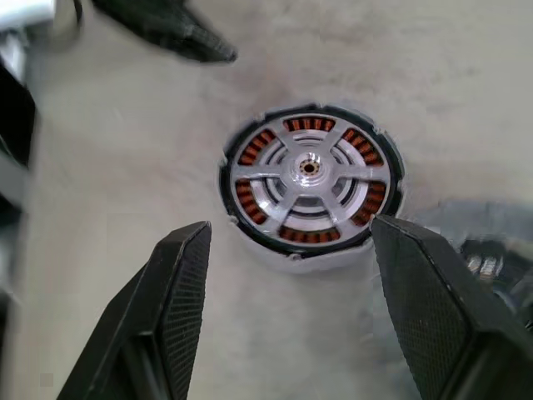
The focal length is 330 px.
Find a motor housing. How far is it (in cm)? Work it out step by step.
Pixel: (386, 196)
Edge pixels: (223, 204), (404, 171)
Size in pixels = sqrt((404 - 223)^2 + (204 - 171)^2) = 184 px
Physical size: about 9.5 cm
Depth = focal length * physical size / size in pixels = 330 * 9.5 / 184 = 17.0 cm
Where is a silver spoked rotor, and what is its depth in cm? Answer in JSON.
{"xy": [309, 167], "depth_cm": 17.7}
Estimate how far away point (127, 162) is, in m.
0.219
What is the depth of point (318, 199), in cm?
16.7
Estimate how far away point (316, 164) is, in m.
0.174
